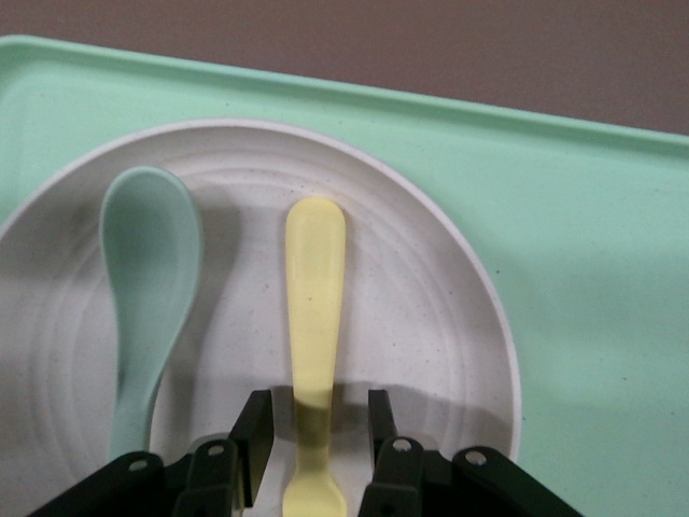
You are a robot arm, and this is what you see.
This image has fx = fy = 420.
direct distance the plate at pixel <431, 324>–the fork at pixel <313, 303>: 46 millimetres
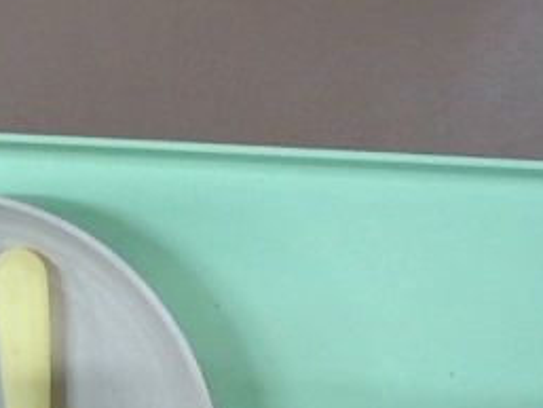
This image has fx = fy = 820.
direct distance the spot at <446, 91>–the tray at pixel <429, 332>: 87 millimetres
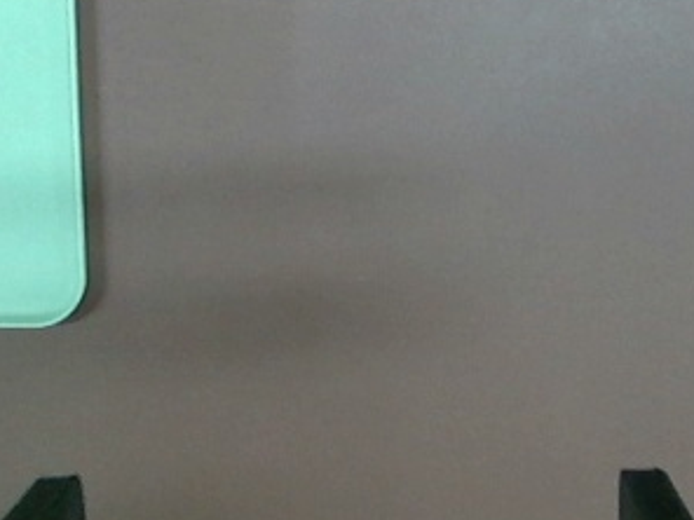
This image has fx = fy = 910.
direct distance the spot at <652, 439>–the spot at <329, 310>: 237 millimetres
